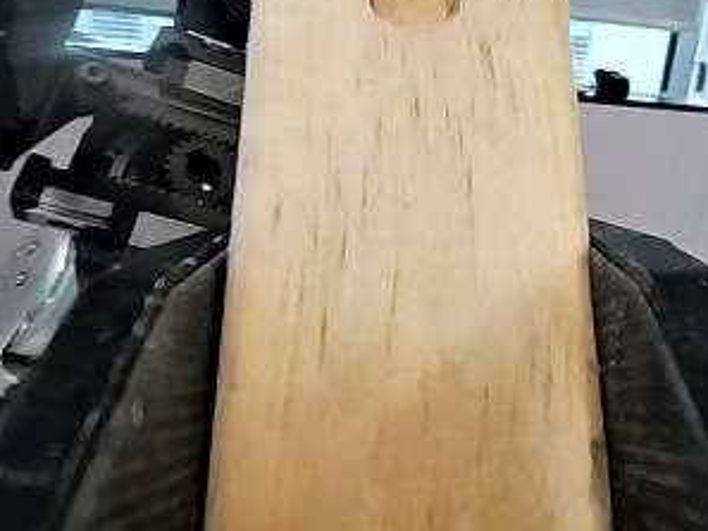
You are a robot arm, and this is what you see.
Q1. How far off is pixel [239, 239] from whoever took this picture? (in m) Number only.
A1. 0.08

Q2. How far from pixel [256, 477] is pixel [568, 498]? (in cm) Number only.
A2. 3

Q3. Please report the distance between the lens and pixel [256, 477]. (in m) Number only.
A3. 0.07

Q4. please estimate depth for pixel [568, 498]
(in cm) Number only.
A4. 7

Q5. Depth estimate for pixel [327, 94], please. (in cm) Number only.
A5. 9

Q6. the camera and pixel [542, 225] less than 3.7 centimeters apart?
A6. No

